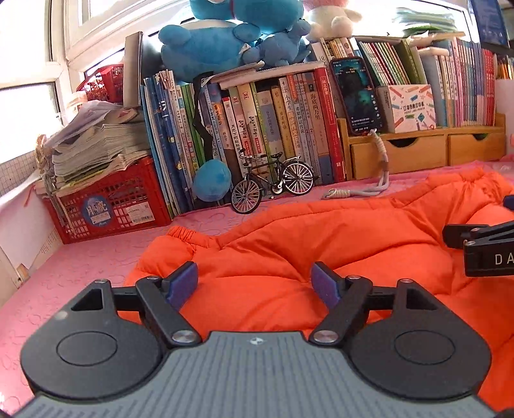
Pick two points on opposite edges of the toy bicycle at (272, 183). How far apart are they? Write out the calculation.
Physical size ~ 13.6 cm
Edges: (240, 181), (312, 187)
Size in pixels = sqrt((312 - 240)**2 + (187 - 181)**2) = 72 px
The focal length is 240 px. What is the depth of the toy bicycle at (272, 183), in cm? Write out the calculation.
Depth = focal length * physical size / size in pixels = 240 * 13.6 / 72 = 45.3 cm
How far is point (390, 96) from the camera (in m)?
0.359
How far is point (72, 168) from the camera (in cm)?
37.8
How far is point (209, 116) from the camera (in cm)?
42.2
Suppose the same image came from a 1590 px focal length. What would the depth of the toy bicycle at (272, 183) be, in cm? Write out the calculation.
Depth = focal length * physical size / size in pixels = 1590 * 13.6 / 72 = 300.3 cm
